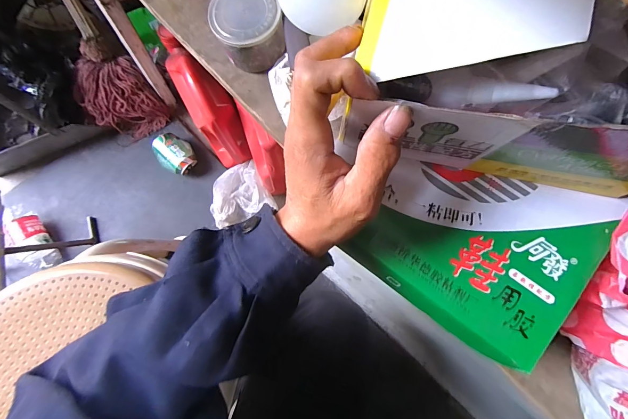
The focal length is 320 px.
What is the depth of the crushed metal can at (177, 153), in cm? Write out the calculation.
Edges: (152, 140), (195, 165)
Physical size ≈ 12.1 cm
Size in the image = √((195 − 152)² + (165 − 140)²) = 50 px
Depth = focal length × physical size ÷ size in the image = 320 × 12.1 ÷ 50 = 77.4 cm
